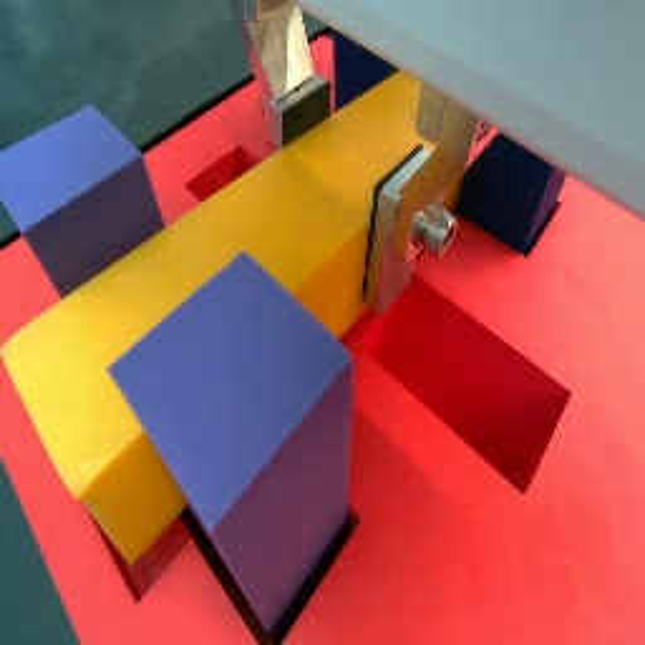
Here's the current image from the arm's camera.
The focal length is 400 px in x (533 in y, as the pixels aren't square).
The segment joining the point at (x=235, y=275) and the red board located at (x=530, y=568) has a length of 9.2 centimetres.
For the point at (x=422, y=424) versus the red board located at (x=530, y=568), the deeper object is the point at (x=422, y=424).
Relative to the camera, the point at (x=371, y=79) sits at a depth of 17.0 centimetres.
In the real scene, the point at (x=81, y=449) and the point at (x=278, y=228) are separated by 6.3 centimetres, point to point.
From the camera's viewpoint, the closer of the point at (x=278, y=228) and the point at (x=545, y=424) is the point at (x=278, y=228).
